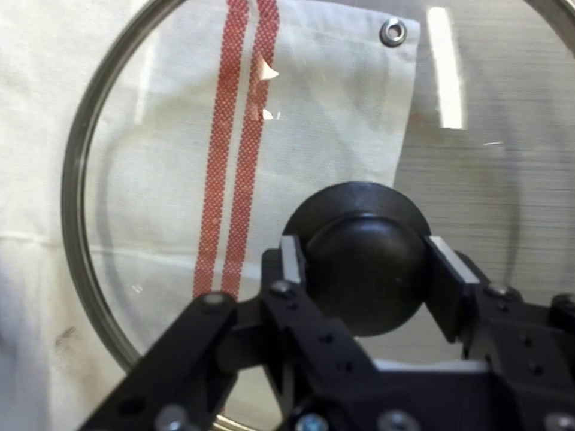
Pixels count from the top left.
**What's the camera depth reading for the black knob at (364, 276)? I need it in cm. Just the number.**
14.9

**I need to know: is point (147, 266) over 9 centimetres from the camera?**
yes

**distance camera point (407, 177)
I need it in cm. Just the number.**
22.4

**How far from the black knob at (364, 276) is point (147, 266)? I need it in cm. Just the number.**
12.9

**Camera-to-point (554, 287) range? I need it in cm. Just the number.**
24.4

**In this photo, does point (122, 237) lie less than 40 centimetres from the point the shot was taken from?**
yes

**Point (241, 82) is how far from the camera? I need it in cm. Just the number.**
20.7

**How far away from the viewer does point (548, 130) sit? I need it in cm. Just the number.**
22.1

